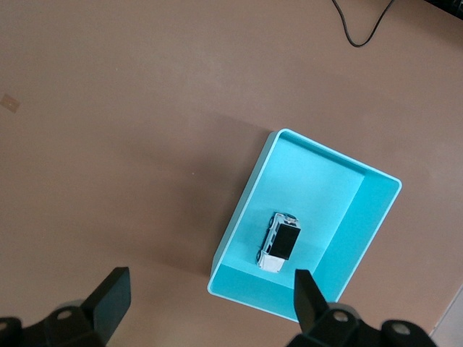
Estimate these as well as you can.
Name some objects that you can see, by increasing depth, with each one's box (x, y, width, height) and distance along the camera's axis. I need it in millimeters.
white toy car: [257, 213, 44, 60], 535 mm
light blue plastic bin: [208, 129, 194, 191], 583 mm

